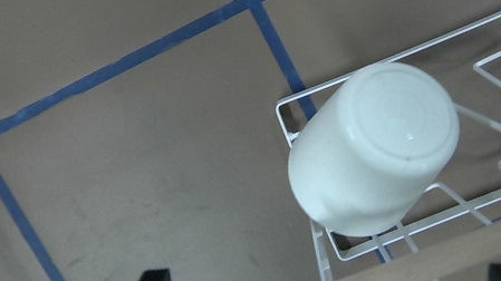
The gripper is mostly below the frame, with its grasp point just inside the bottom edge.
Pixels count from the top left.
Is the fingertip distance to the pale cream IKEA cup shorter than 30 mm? no
